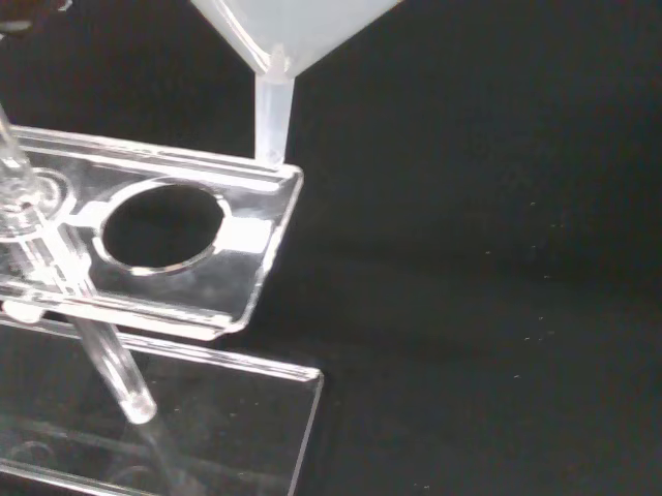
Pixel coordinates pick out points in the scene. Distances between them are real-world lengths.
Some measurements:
[request] Can you measure the spot at pixel (11, 230) to the spot at pixel (196, 81)?
[reply] 40.2 centimeters
[request] What's the depth to the spot at pixel (11, 230)?
[reply] 22.8 centimeters
[request] Let me know the depth of the spot at pixel (107, 102).
[reply] 58.0 centimeters
[request] I'd like the distance from the camera to the spot at pixel (196, 81).
[reply] 59.9 centimeters
[request] How far is the spot at pixel (11, 460) from where the picture was taken?
[reply] 36.2 centimeters
[request] What distance is the spot at pixel (155, 245) from the camera at?
[reply] 46.8 centimeters
[request] Taking 40 centimeters as the threshold, is the spot at pixel (568, 189) beyond it from the camera?
[reply] yes
